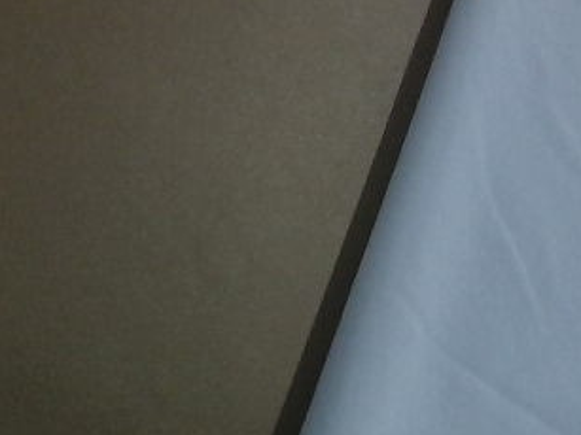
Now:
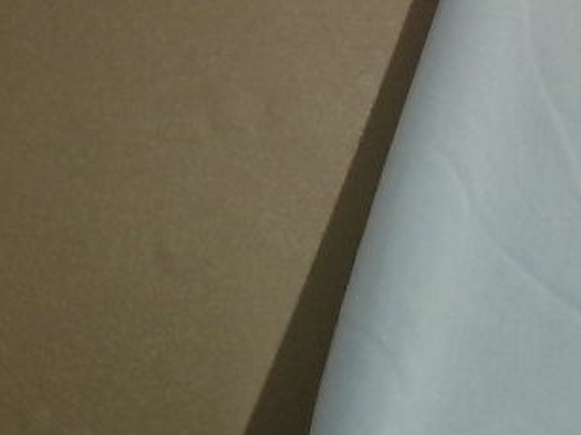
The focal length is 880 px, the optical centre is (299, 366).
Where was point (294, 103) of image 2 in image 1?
[268, 252]
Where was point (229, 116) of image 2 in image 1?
[211, 270]
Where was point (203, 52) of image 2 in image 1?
[189, 216]
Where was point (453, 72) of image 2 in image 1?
[411, 208]
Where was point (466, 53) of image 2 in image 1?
[424, 190]
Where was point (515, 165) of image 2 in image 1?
[467, 285]
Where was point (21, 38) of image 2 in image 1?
[33, 225]
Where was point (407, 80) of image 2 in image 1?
[370, 219]
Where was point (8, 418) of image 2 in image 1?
out of view
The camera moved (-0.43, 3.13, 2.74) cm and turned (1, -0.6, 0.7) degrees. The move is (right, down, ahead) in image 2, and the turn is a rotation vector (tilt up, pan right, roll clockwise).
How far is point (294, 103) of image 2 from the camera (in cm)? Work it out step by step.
Match in image 1: (268, 252)
Lens distortion: small
Corrected for the turn = (268, 252) rotated by (-1, 0.6, -0.7) degrees = (276, 268)
Parallax in y = 268 - 103 = 165 px
Pixels from centre = 268 - 366 = -98 px
Depth = (focal length · move down - pixels from centre · move ahead) / parallax = (880 · 3.13 - (-98) · 2.74) / 165 = (2754.4 - (-268.52)) / 165 = 3022.92 / 165 = 18.3 cm
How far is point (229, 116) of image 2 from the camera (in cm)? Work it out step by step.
Match in image 1: (211, 270)
Lens distortion: small
Corrected for the turn = (211, 270) rotated by (-1, 0.6, -0.7) degrees = (219, 287)
Parallax in y = 287 - 116 = 171 px
Pixels from centre = 287 - 366 = -79 px
Depth = (focal length · move down - pixels from centre · move ahead) / parallax = (880 · 3.13 - (-79) · 2.74) / 171 = (2754.4 - (-216.46)) / 171 = 2970.86 / 171 = 17.4 cm
